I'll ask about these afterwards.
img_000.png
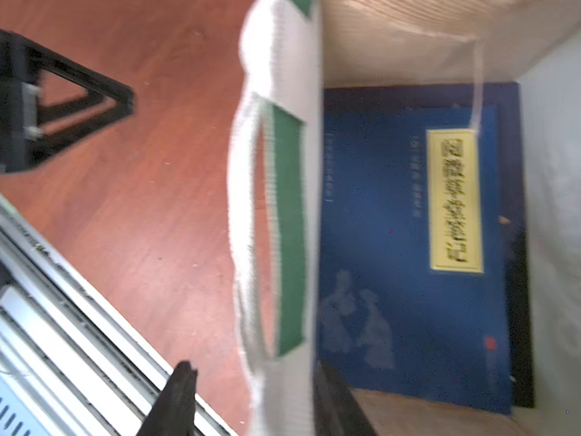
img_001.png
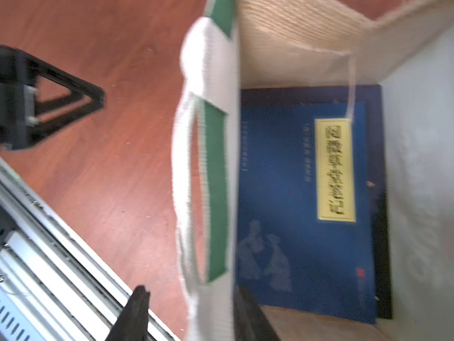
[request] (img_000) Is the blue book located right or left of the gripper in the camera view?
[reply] right
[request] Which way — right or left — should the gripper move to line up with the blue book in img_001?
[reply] right
